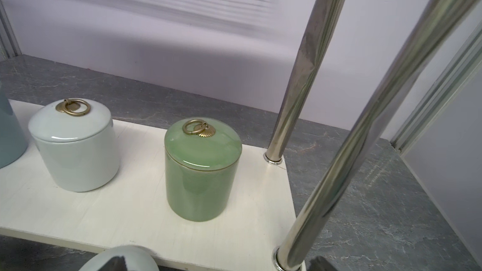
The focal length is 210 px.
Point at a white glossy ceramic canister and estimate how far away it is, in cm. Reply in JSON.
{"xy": [71, 129], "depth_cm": 20.9}
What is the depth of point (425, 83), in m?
0.53
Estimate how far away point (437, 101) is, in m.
0.52
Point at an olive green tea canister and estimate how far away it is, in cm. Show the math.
Location: (204, 147)
Opposite edges: (202, 117), (205, 220)
Apparent span = √((205 - 202)² + (220 - 117)²) = 103 px
Physical span ≈ 10.8 cm
Depth = focal length · physical span / apparent span = 210 · 10.8 / 103 = 22.0 cm
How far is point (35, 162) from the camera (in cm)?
27.8
